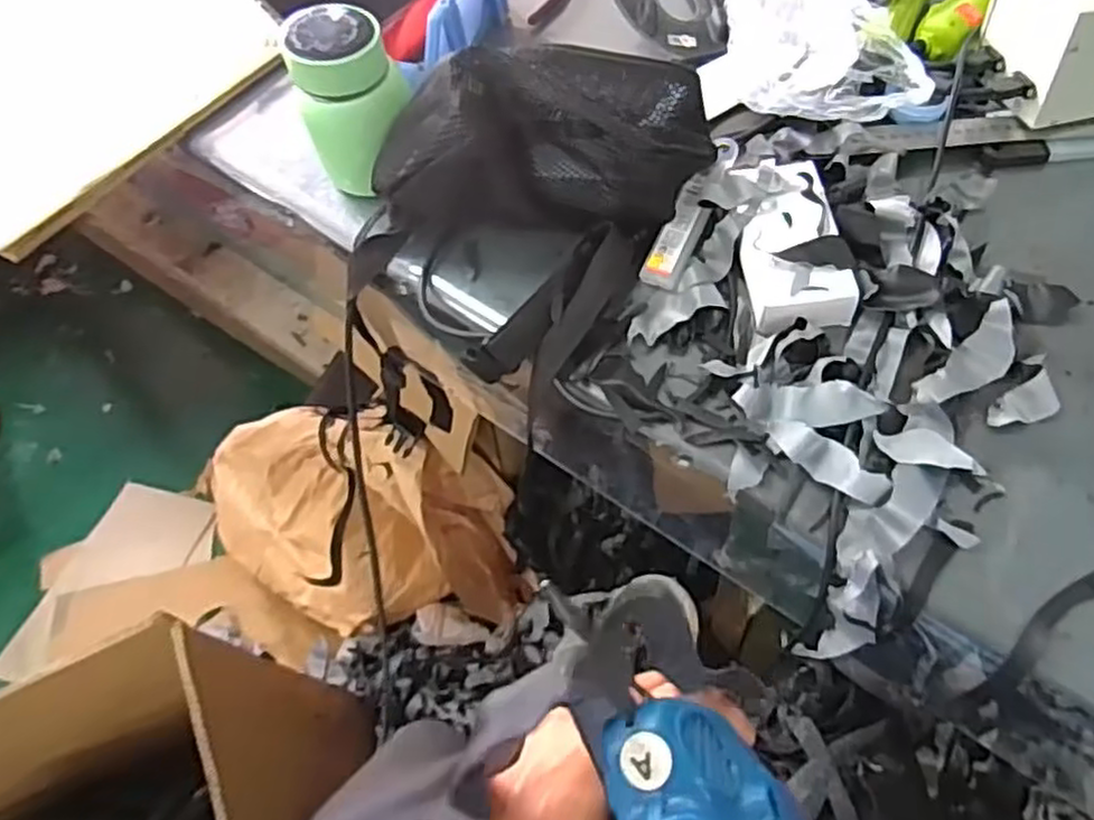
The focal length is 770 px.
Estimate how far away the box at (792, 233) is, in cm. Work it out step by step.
Edges: (781, 164), (817, 330)
Physical span ≈ 11.4 cm
Apparent span = √((817 - 781)² + (330 - 164)²) = 170 px
Distance from the camera = focal length × physical span / apparent span = 770 × 11.4 / 170 = 51.6 cm
